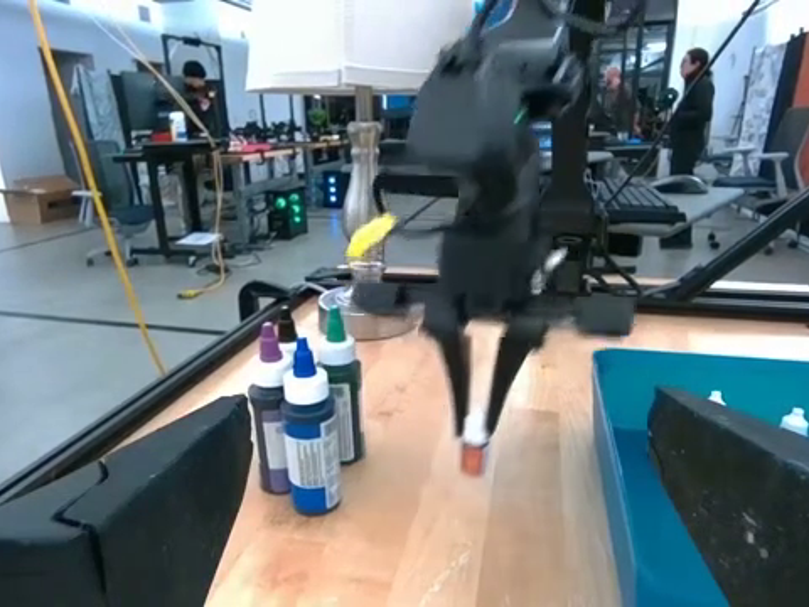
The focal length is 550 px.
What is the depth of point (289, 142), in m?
4.429
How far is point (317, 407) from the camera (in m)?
0.335
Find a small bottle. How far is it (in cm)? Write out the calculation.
Pixel: (307, 407)
Opposite edges: (303, 339), (317, 515)
Size in pixels = sqrt((317 - 303)**2 + (515 - 339)**2) = 177 px
True size ~ 11.7 cm
Distance from the camera = focal length * true size / size in pixels = 550 * 11.7 / 177 = 36.4 cm
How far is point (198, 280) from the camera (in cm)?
360.6
